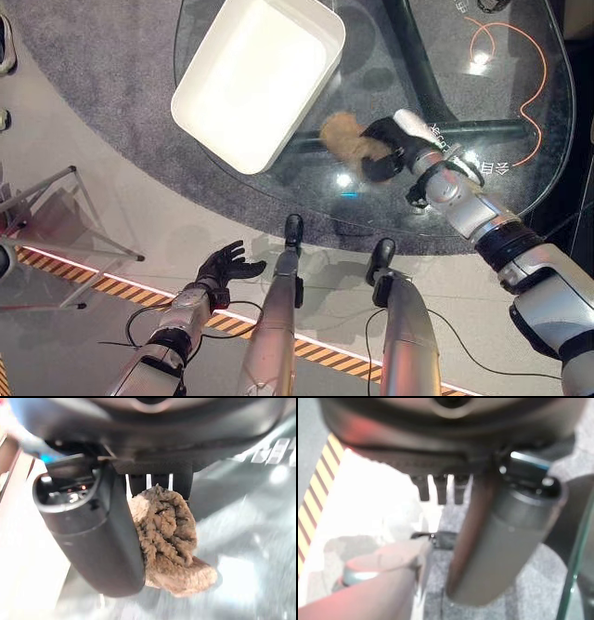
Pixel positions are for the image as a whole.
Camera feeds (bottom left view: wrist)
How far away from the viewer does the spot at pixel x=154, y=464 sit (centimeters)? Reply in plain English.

The range from the camera to the spot at pixel x=154, y=464 is 7.3 cm.

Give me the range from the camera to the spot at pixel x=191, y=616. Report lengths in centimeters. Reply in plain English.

Relative to the camera, the spot at pixel x=191, y=616 sits at a depth of 12.2 cm.

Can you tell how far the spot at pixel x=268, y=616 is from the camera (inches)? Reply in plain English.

The distance between the lens and the spot at pixel x=268, y=616 is 3.8 in.

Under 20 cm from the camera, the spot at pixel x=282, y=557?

yes

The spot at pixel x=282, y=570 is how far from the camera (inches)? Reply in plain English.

Looking through the camera, the spot at pixel x=282, y=570 is about 4.1 in away.

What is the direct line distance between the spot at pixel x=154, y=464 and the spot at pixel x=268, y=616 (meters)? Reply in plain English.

The spot at pixel x=268, y=616 lies at a distance from the spot at pixel x=154, y=464 of about 0.130 m.

